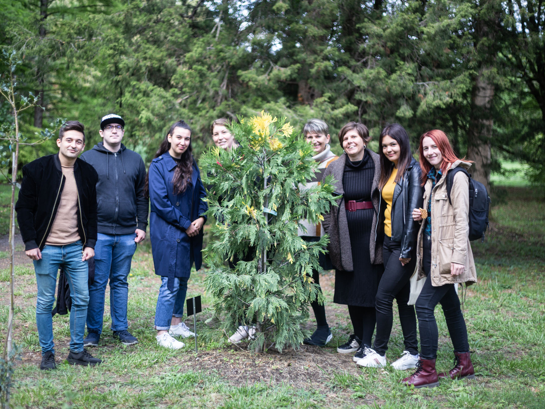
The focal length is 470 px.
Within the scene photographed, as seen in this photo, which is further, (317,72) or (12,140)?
(317,72)

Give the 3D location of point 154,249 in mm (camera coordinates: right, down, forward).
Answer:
(-1155, 441, 4577)

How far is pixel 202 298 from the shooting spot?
22.5 feet

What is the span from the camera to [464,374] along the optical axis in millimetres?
3904

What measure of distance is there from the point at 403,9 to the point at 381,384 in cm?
683

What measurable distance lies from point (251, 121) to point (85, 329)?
2.75 metres

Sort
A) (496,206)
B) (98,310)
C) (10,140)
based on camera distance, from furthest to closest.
(496,206) → (98,310) → (10,140)

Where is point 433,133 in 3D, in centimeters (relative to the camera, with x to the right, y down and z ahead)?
(128, -56, 376)

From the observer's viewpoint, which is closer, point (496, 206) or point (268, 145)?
point (268, 145)

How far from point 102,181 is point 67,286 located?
1.02 meters

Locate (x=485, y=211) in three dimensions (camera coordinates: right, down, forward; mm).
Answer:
(1607, 56, 3594)

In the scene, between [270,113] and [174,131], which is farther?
[270,113]

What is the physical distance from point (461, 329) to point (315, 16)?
20.7ft

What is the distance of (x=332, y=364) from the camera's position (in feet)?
13.7

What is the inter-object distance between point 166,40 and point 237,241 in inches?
246

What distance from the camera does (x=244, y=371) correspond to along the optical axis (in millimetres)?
3861

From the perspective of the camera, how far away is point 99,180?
4448mm

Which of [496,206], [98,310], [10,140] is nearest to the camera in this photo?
[10,140]

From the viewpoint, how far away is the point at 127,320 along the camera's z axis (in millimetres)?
5044

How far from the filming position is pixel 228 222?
4.08m

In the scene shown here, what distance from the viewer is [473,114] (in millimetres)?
9705

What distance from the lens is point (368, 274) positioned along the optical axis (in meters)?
4.29

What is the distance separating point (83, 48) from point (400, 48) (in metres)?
6.18
